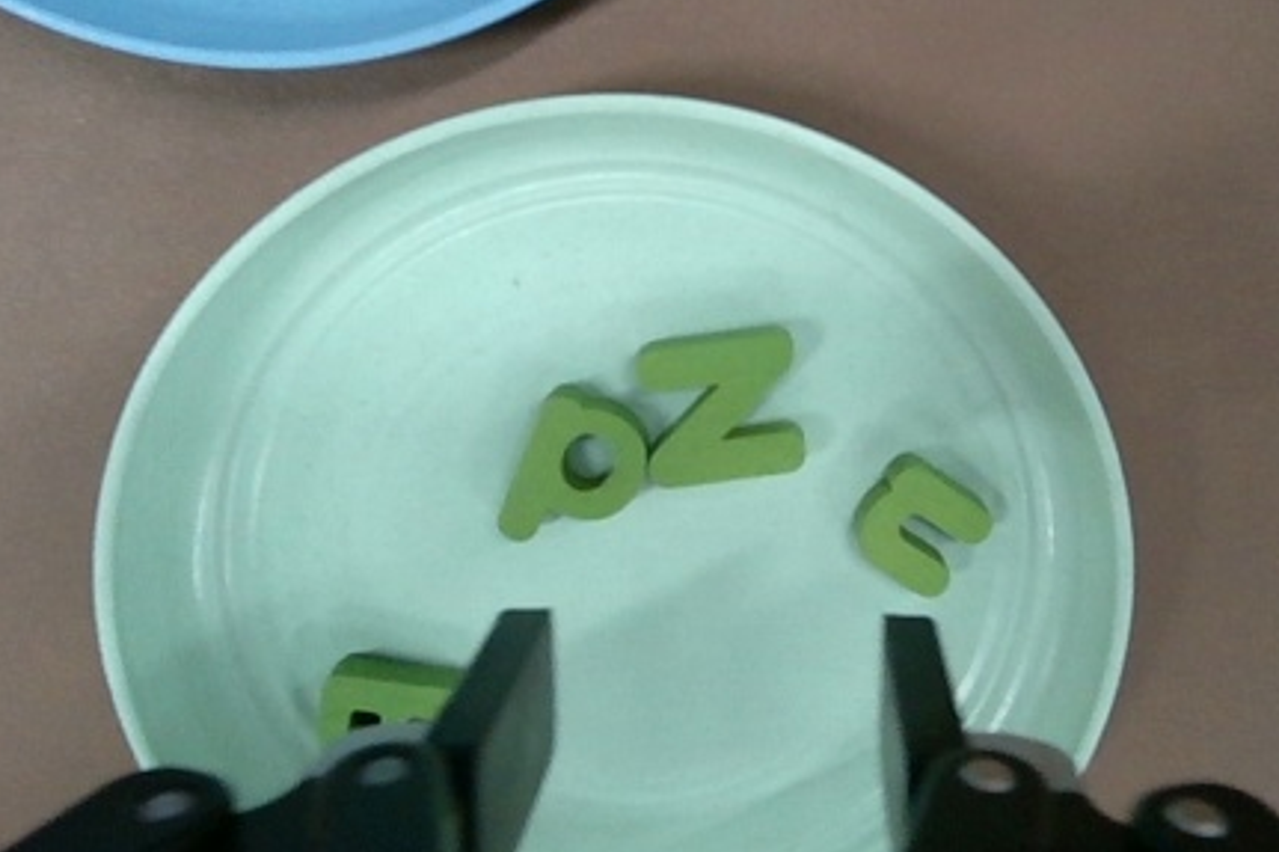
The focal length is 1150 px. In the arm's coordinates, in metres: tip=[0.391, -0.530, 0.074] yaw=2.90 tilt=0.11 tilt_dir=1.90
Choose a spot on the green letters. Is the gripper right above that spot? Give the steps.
Green letters: pixel (689, 431)
Going straight down, the gripper lands at: (714, 508)
Offset right in the picture ≈ -0.005 m
Offset up in the picture ≈ 0.019 m
Picture right, in the arm's axes = (cos(yaw), sin(yaw)) = (cos(2.90), sin(2.90)) = (-0.971, 0.239)
Picture up, in the arm's axes = (-sin(yaw), cos(yaw)) = (-0.239, -0.971)
Move = offset right × picture right + offset up × picture up = -0.005 × (-0.971, 0.239) + 0.019 × (-0.239, -0.971) = (0.000, -0.020) m
New position = tip + move = (0.391, -0.530) + (0.000, -0.020) = (0.391, -0.550) m
Distance to move = √(0.000² + (-0.020)²) = 0.02000 m
Lined up (within 0.02 m)? 0.02000 ≥ 0.02, so no
